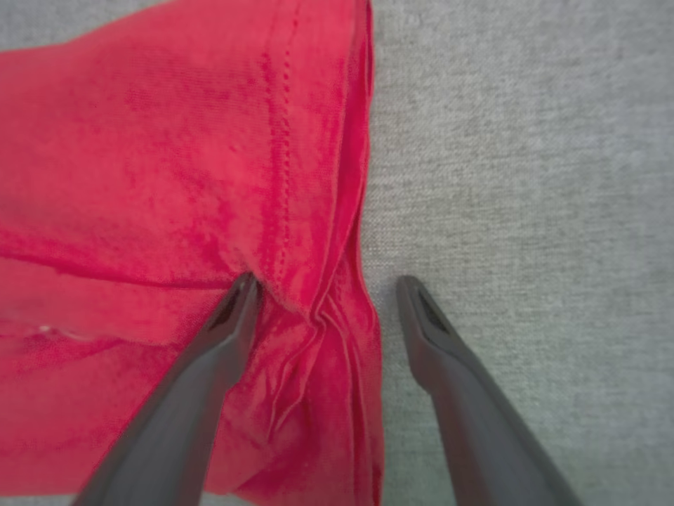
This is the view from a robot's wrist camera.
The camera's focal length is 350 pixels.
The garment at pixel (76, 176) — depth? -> 98mm
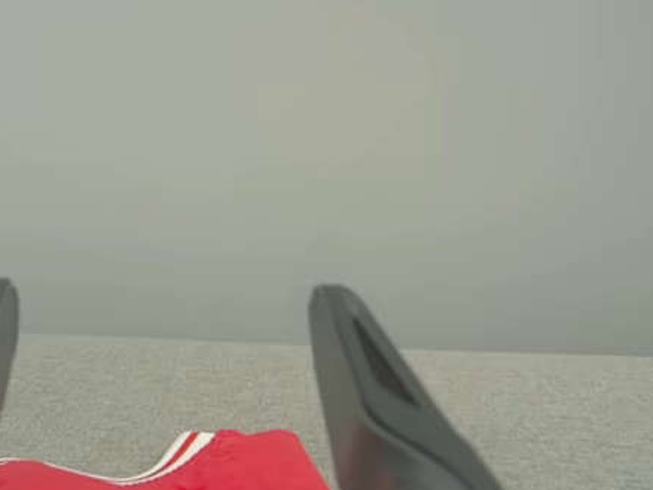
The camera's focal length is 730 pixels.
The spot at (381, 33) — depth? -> 549mm
